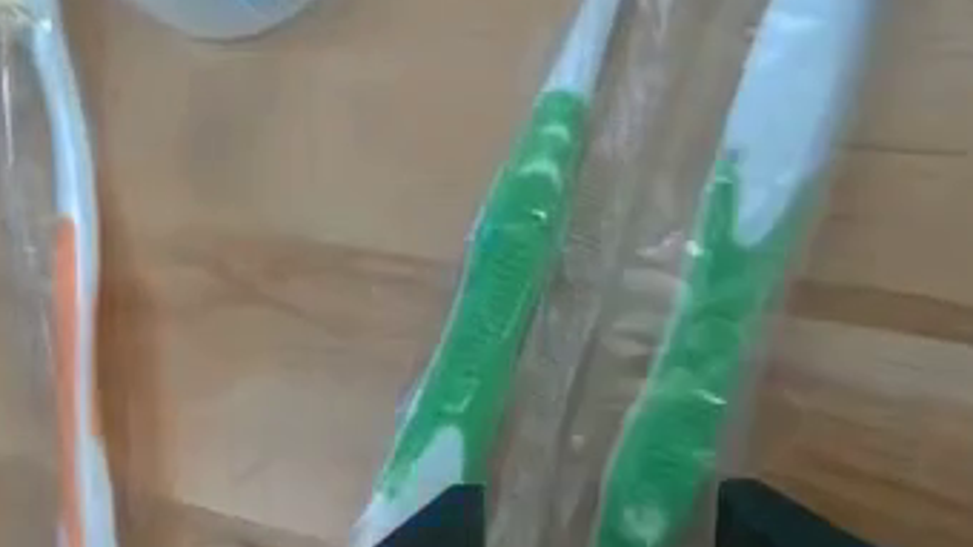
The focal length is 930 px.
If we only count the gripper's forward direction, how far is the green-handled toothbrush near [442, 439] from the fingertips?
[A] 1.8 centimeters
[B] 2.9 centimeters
[A]

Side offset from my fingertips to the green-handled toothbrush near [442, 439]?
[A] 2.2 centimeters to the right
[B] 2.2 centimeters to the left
[B]

